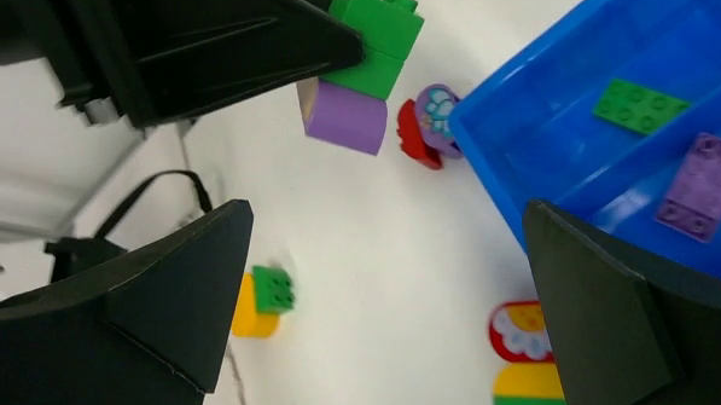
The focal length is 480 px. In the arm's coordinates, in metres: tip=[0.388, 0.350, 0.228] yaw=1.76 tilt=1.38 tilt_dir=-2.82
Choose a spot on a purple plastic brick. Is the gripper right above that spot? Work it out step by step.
Purple plastic brick: at (715, 167)
Spot straight below the gripper: (576, 305)
Offset right in the picture ≈ 0.101 m
Offset up in the picture ≈ 0.066 m
Picture right, in the arm's axes = (cos(yaw), sin(yaw)) = (cos(1.76), sin(1.76)) = (-0.188, 0.982)
Picture up, in the arm's axes = (-sin(yaw), cos(yaw)) = (-0.982, -0.188)
Move = offset right × picture right + offset up × picture up = 0.101 × (-0.188, 0.982) + 0.066 × (-0.982, -0.188) = (-0.084, 0.087) m
Target = tip + move = (0.388, 0.350) + (-0.084, 0.087) = (0.304, 0.437) m
Distance to move = √((-0.084)² + 0.087²) = 0.121 m
Lined up (within 0.02 m)? 0.121 ≥ 0.02, so no
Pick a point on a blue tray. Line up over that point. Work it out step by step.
Blue tray: at (680, 24)
Spot straight below the gripper: (576, 305)
Offset right in the picture ≈ 0.111 m
Offset up in the picture ≈ 0.184 m
Picture right, in the arm's axes = (cos(yaw), sin(yaw)) = (cos(1.76), sin(1.76)) = (-0.188, 0.982)
Picture up, in the arm's axes = (-sin(yaw), cos(yaw)) = (-0.982, -0.188)
Move = offset right × picture right + offset up × picture up = 0.111 × (-0.188, 0.982) + 0.184 × (-0.982, -0.188) = (-0.202, 0.074) m
Target = tip + move = (0.388, 0.350) + (-0.202, 0.074) = (0.186, 0.424) m
Distance to move = √((-0.202)² + 0.074²) = 0.215 m
Lined up before the move (within 0.02 m)? 0.215 ≥ 0.02, so no
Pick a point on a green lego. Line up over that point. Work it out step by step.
Green lego: at (274, 299)
Spot straight below the gripper: (576, 305)
Offset right in the picture ≈ -0.276 m
Offset up in the picture ≈ 0.028 m
Picture right, in the arm's axes = (cos(yaw), sin(yaw)) = (cos(1.76), sin(1.76)) = (-0.188, 0.982)
Picture up, in the arm's axes = (-sin(yaw), cos(yaw)) = (-0.982, -0.188)
Move = offset right × picture right + offset up × picture up = -0.276 × (-0.188, 0.982) + 0.028 × (-0.982, -0.188) = (0.024, -0.276) m
Target = tip + move = (0.388, 0.350) + (0.024, -0.276) = (0.412, 0.074) m
Distance to move = √(0.024² + (-0.276)²) = 0.277 m
Lined up before the move (within 0.02 m)? 0.277 ≥ 0.02, so no
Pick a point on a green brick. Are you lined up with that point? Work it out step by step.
Green brick: at (629, 105)
Spot straight below the gripper: (576, 305)
Offset right in the picture ≈ 0.064 m
Offset up in the picture ≈ 0.128 m
Picture right, in the arm's axes = (cos(yaw), sin(yaw)) = (cos(1.76), sin(1.76)) = (-0.188, 0.982)
Picture up, in the arm's axes = (-sin(yaw), cos(yaw)) = (-0.982, -0.188)
Move = offset right × picture right + offset up × picture up = 0.064 × (-0.188, 0.982) + 0.128 × (-0.982, -0.188) = (-0.138, 0.039) m
Target = tip + move = (0.388, 0.350) + (-0.138, 0.039) = (0.250, 0.389) m
Distance to move = √((-0.138)² + 0.039²) = 0.143 m
Lined up (within 0.02 m)? 0.143 ≥ 0.02, so no
